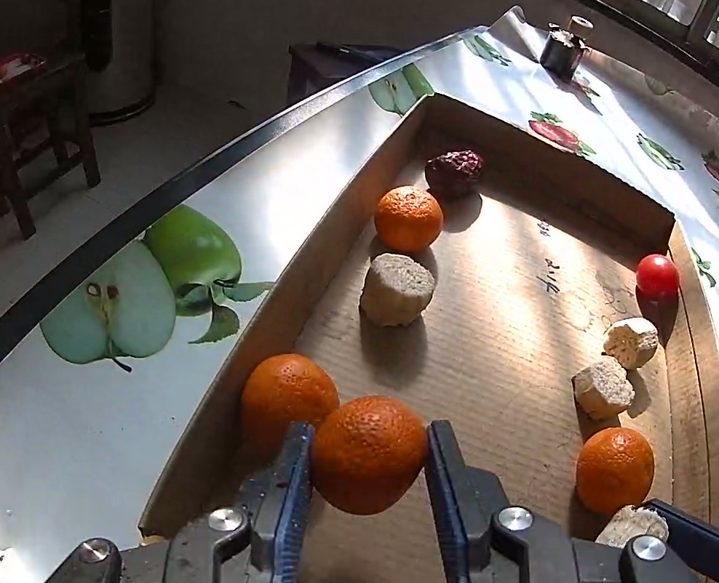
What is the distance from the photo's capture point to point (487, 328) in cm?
20.0

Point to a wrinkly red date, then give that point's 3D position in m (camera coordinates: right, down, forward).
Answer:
(454,171), at (0.053, -0.068, 0.245)

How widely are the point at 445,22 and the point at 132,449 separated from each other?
1.411 metres

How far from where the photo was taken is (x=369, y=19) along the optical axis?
1272mm

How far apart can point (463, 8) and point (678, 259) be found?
1.212m

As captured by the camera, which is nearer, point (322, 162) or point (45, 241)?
point (322, 162)

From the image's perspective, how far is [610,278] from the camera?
24.9 centimetres

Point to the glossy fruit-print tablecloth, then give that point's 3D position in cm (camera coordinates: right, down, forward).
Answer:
(10, 432), at (-11.9, 4.5, 11.2)

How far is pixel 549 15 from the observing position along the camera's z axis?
3.349ft

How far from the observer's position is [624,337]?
7.57 inches

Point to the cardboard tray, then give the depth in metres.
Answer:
[690,410], 0.179 metres

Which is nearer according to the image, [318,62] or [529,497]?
[529,497]

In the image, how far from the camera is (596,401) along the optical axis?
0.556 ft

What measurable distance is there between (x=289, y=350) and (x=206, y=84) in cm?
190.3

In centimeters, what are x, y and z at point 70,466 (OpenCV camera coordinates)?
(-9.7, 5.7, 11.8)

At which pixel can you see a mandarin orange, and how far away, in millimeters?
(368, 455), 104 millimeters

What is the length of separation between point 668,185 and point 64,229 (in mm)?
1461

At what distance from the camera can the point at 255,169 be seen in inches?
8.54

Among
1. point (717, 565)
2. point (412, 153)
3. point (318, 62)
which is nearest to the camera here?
point (717, 565)

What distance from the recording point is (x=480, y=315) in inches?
8.04

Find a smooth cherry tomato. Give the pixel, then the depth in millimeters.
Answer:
[658, 277], 232 millimeters

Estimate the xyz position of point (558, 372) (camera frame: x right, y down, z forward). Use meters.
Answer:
(0.092, 0.037, 0.190)
